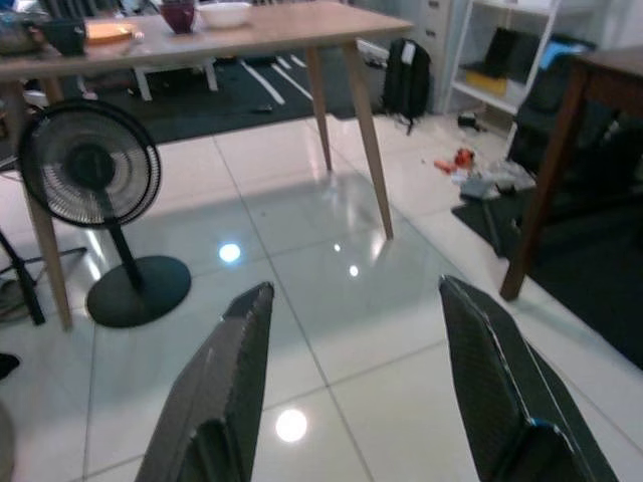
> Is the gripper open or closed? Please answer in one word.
Open
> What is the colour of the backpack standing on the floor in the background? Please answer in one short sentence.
The backpack is black.
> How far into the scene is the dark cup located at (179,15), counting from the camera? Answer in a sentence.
I'd estimate 987 millimetres.
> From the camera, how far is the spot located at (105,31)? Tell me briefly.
Maybe 994 millimetres.
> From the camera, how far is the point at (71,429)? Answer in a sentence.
The point at (71,429) sits about 888 millimetres away.
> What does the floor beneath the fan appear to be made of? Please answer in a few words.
Glossy, light-coloured tiles
